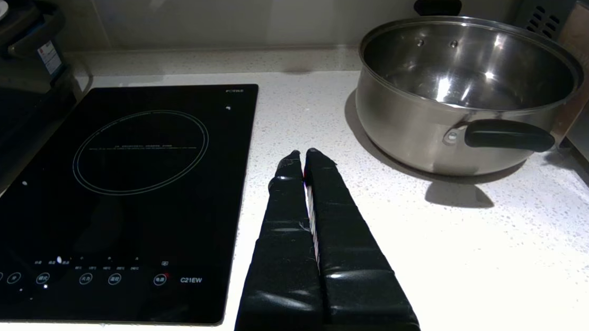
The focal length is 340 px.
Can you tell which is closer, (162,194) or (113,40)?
(162,194)

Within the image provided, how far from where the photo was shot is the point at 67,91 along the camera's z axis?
1.788 feet

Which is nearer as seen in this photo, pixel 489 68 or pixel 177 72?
pixel 489 68

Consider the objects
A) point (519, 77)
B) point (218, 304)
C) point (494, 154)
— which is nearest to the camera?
point (218, 304)

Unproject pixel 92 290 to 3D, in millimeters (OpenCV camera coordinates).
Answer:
(-197, 122, 320)

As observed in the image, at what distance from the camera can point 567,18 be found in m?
0.473

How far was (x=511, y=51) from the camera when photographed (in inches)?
19.31

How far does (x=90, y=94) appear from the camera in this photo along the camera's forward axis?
59.6 cm

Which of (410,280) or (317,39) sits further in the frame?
(317,39)

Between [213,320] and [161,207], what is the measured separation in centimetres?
15.8

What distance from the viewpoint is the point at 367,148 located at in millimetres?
481

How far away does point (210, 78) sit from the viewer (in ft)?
2.074

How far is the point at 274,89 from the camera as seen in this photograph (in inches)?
23.76

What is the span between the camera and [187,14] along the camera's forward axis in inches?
23.60

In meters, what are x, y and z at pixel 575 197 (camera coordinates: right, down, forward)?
(0.333, 0.039, 0.415)

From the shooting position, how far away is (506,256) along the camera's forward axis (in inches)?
14.00

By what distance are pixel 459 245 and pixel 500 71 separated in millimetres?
285

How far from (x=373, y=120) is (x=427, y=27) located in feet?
0.653

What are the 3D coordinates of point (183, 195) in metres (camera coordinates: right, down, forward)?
(-0.137, 0.038, 0.411)

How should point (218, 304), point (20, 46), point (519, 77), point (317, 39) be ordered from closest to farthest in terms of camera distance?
point (218, 304), point (20, 46), point (519, 77), point (317, 39)

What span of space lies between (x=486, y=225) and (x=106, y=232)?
424 mm

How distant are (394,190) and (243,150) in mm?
207
